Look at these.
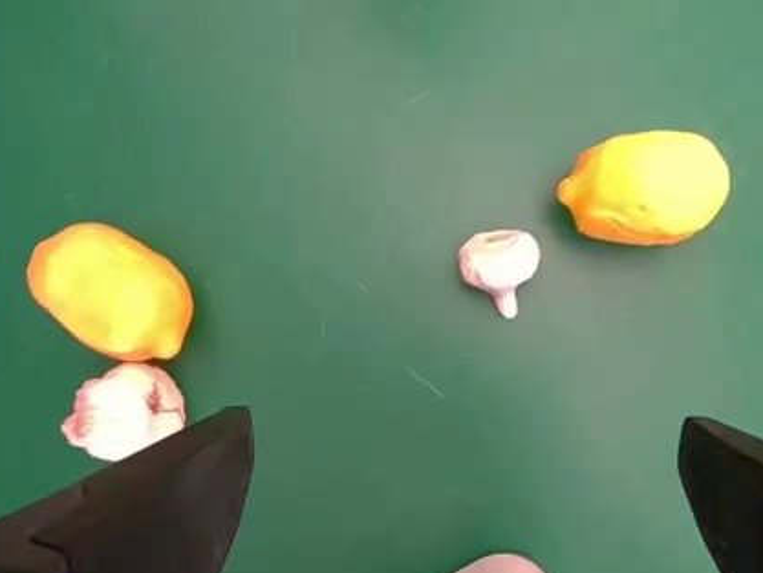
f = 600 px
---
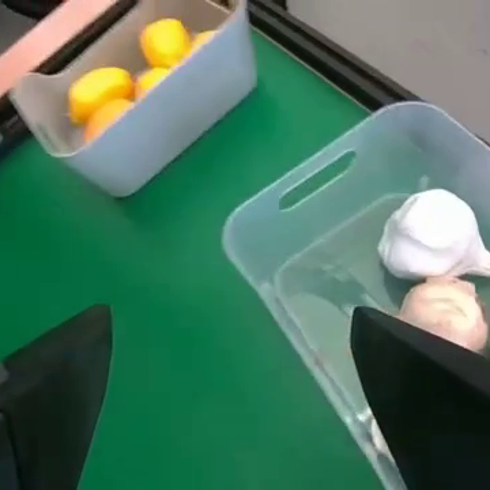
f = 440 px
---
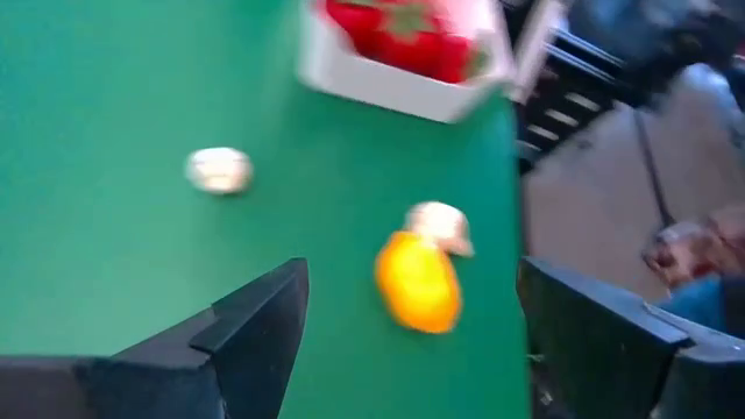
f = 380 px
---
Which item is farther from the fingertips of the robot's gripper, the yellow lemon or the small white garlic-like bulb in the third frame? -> the small white garlic-like bulb
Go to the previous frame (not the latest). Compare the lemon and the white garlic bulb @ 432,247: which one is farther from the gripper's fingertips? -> the lemon
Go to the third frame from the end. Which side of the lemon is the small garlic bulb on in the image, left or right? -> left
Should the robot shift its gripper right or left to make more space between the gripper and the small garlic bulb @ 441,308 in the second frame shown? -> left
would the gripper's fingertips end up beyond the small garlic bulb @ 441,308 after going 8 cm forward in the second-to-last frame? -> nope
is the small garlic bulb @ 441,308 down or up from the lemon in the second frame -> down
